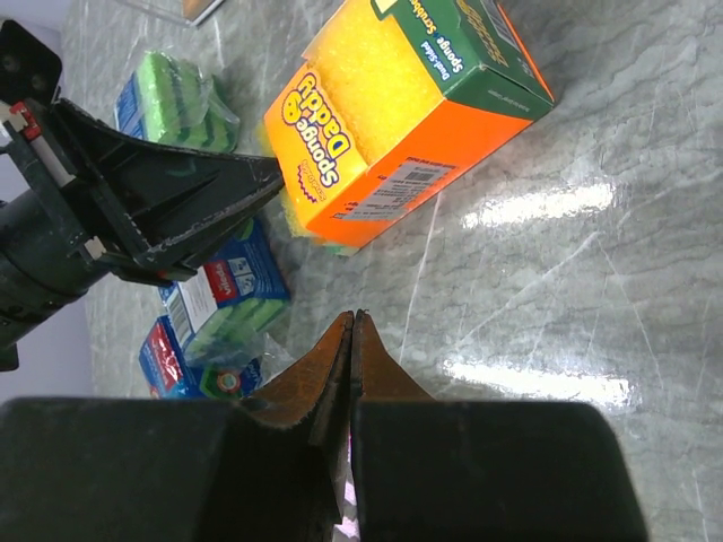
camera-to-pixel [467, 111] distance - 17.5 cm
viewer distance to pixel [11, 247] - 21.2 cm
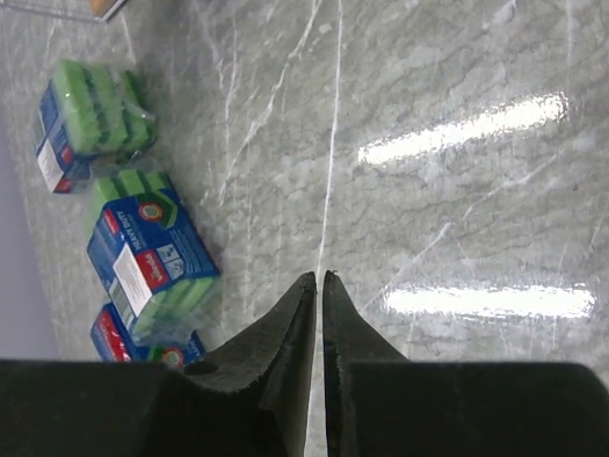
camera-to-pixel [120, 127] distance - 39.5 cm
viewer distance to pixel [53, 132] - 41.8 cm
